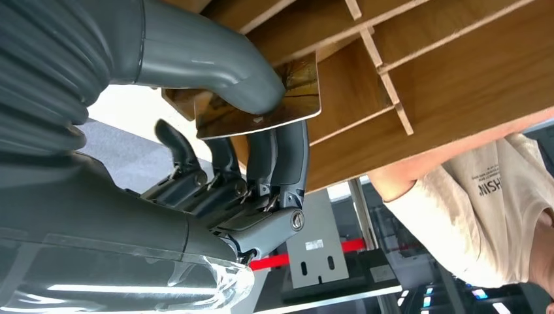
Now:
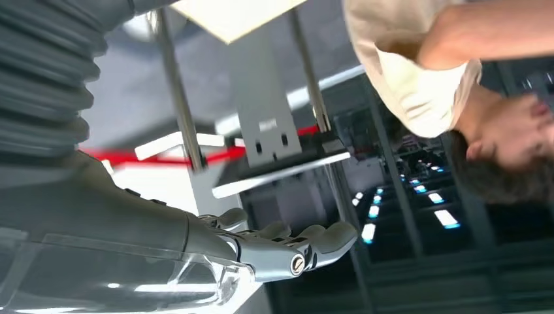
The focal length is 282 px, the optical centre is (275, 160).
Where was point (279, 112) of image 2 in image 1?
[326, 232]
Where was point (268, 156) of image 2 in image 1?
[313, 278]
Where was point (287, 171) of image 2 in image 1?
[333, 299]
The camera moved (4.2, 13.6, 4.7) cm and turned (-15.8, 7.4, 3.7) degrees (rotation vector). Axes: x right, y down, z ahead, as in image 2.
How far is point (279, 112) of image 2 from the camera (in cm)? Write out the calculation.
In image 1: (326, 232)
Lens distortion: small
Corrected for the turn = (326, 232) rotated by (15.8, -7.4, -3.7) degrees = (290, 150)
Parallax in y = 150 - 112 = 38 px
Pixels from centre = 150 - 160 = -10 px
Depth = (focal length * move down - pixels from centre * move ahead) / parallax = (282 * 13.6 - (-10) * 4.7) / 38 = (3835.2 - (-47)) / 38 = 3882.2 / 38 = 102.2 cm
